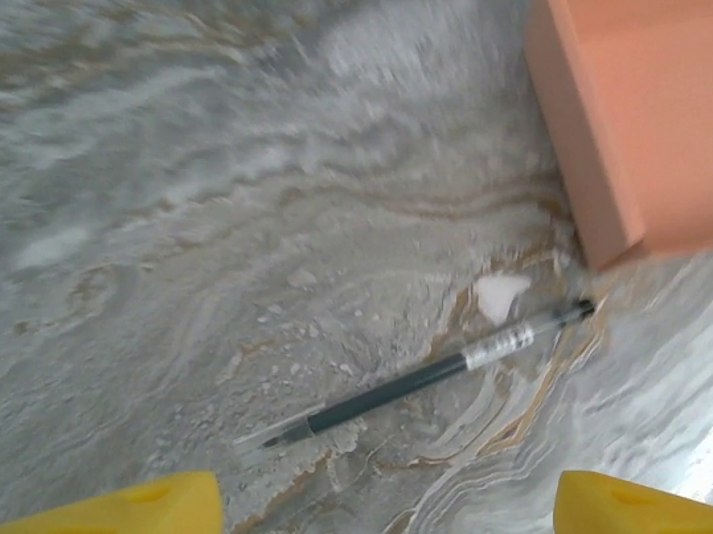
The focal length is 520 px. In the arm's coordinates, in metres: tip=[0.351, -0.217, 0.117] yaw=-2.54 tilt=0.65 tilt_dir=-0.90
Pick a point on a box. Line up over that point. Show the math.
Box: at (666, 86)
Going straight down, the gripper lands at: (402, 454)
Offset right in the image ~ 0.109 m
Offset up in the image ~ 0.145 m
Image right, in the arm's axes = (cos(yaw), sin(yaw)) = (cos(-2.54), sin(-2.54)) = (-0.824, -0.566)
Image up, in the arm's axes = (-sin(yaw), cos(yaw)) = (0.566, -0.824)
Move = offset right * image right + offset up * image up = 0.109 * (-0.824, -0.566) + 0.145 * (0.566, -0.824) = (-0.008, -0.181) m
Goal = tip + move = (0.351, -0.217) + (-0.008, -0.181) = (0.343, -0.398) m
Length of the move = sqrt((-0.008)**2 + (-0.181)**2) = 0.181 m
Lined up before the move (within 0.02 m)? 0.181 >= 0.02, so no
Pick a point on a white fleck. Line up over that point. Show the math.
White fleck: at (498, 291)
Going straight down, the gripper lands at: (402, 454)
Offset right in the image ~ 0.037 m
Offset up in the image ~ 0.061 m
Image right, in the arm's axes = (cos(yaw), sin(yaw)) = (cos(-2.54), sin(-2.54)) = (-0.824, -0.566)
Image up, in the arm's axes = (-sin(yaw), cos(yaw)) = (0.566, -0.824)
Move = offset right * image right + offset up * image up = 0.037 * (-0.824, -0.566) + 0.061 * (0.566, -0.824) = (0.004, -0.071) m
Goal = tip + move = (0.351, -0.217) + (0.004, -0.071) = (0.355, -0.288) m
Length of the move = sqrt(0.004**2 + (-0.071)**2) = 0.071 m
Lined up before the move (within 0.02 m)? 0.071 >= 0.02, so no
